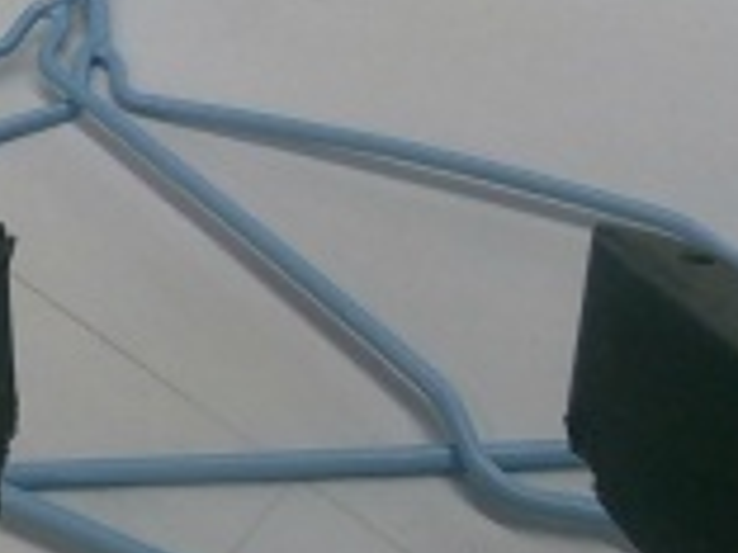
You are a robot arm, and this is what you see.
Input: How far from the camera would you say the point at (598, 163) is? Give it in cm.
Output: About 23.8 cm.
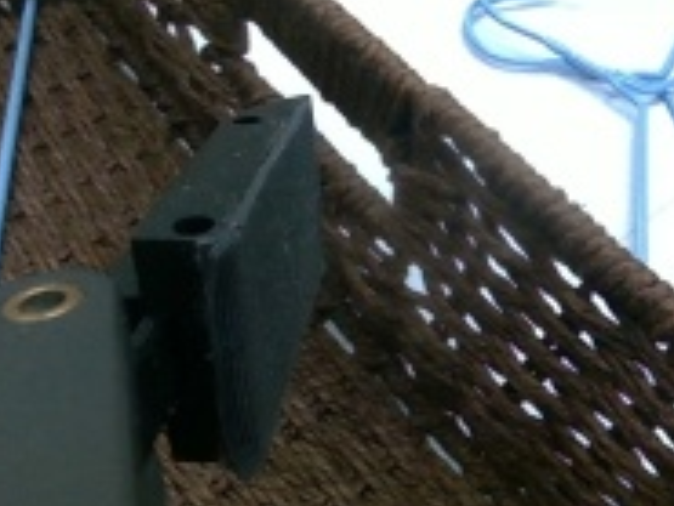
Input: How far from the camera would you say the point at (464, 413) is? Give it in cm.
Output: About 22.5 cm.
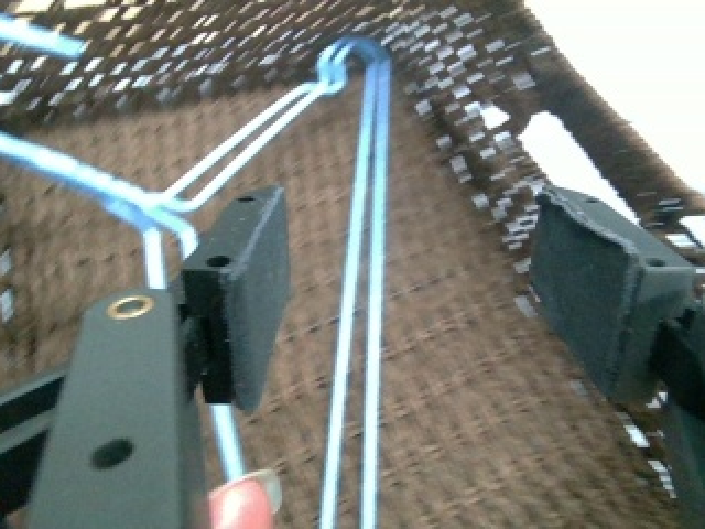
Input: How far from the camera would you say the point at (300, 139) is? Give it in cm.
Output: About 30.3 cm.
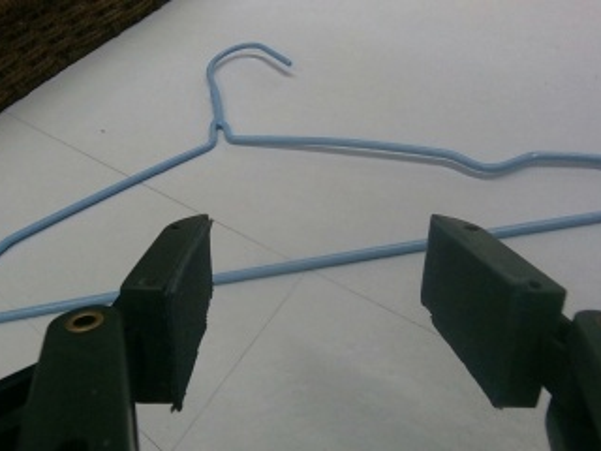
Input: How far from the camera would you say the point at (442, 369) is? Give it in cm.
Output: About 15.3 cm.
